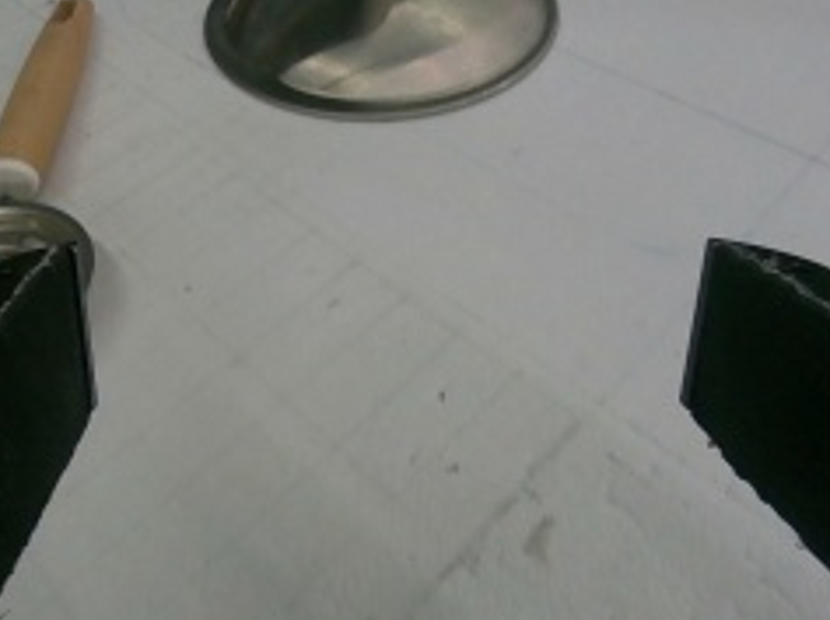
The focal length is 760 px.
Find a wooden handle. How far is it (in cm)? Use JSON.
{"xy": [36, 110], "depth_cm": 26.7}
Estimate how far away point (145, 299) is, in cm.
22.6
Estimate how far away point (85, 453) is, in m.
0.193
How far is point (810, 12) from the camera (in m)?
0.291
